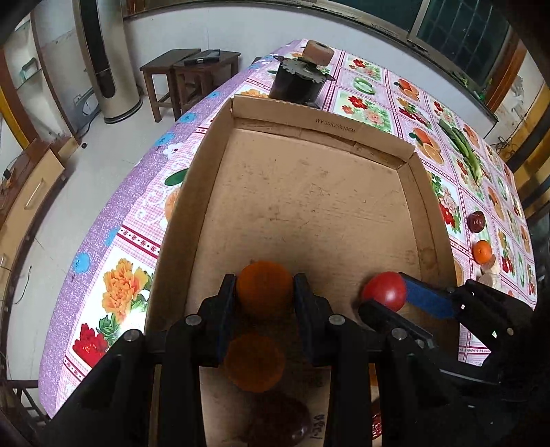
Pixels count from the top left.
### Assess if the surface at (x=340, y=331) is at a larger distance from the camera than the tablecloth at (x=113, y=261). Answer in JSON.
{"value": false}

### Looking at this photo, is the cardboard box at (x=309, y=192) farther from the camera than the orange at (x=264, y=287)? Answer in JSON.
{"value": true}

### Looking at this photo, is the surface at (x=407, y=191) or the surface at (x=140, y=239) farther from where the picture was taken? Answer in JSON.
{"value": "surface at (x=407, y=191)"}

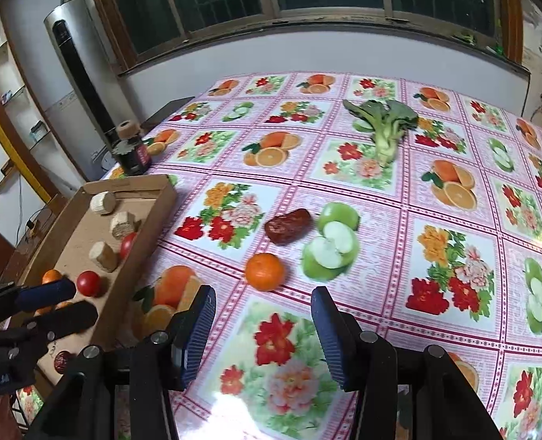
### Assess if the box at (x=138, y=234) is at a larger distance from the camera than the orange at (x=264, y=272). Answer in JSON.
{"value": true}

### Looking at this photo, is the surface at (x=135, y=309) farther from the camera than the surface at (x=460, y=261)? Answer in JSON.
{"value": true}

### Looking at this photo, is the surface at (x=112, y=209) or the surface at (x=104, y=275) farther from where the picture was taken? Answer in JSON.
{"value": "surface at (x=112, y=209)"}

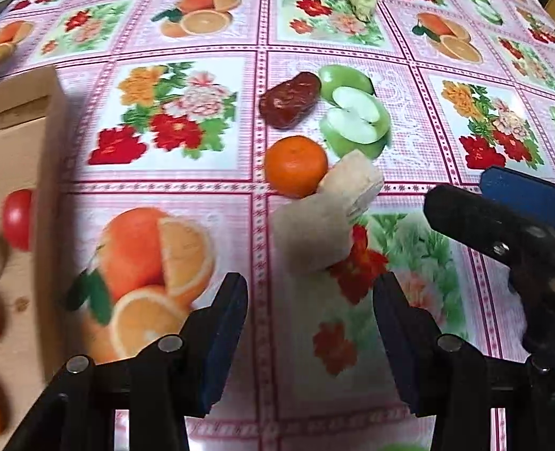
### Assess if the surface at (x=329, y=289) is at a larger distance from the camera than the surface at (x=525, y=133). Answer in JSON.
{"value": false}

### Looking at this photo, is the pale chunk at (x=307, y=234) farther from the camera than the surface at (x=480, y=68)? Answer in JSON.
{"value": false}

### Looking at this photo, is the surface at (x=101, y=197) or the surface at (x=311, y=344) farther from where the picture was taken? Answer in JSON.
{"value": "surface at (x=101, y=197)"}

